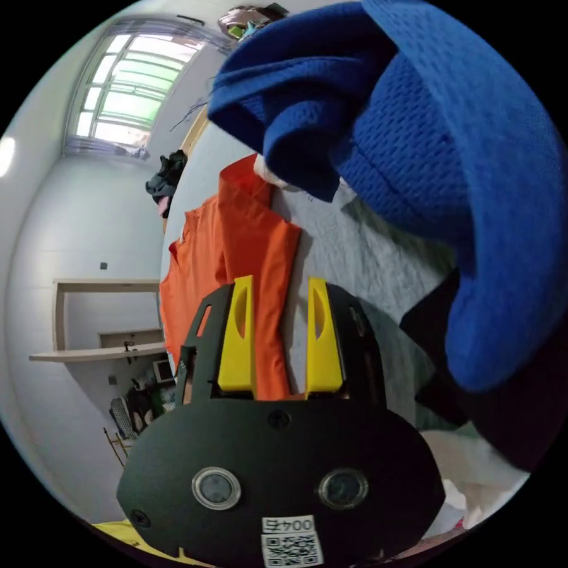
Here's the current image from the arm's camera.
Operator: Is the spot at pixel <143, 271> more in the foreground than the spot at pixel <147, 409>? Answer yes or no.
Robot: no
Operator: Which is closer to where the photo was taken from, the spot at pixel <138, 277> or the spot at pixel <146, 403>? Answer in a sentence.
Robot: The spot at pixel <146, 403> is closer.
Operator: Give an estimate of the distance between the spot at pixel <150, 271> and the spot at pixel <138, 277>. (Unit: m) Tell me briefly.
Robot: approx 0.25 m
